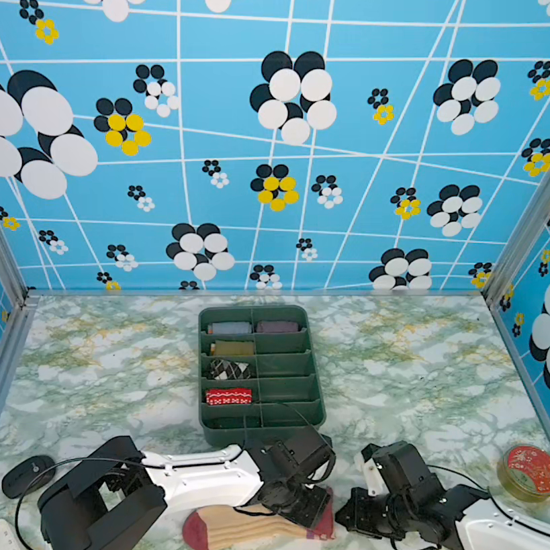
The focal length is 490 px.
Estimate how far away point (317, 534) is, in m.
0.849
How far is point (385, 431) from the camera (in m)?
0.987
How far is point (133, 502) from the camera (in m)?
0.472
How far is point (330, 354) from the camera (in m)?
1.106
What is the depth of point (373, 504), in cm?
77.4
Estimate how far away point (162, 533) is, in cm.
86.5
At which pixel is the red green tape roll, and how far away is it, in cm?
(534, 469), 89.5 cm
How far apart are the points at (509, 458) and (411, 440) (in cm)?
16.9
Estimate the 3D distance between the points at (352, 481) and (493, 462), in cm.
27.8
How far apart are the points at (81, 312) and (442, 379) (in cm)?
83.9
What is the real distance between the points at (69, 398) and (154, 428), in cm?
19.8
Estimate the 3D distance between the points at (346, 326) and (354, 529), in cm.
51.8
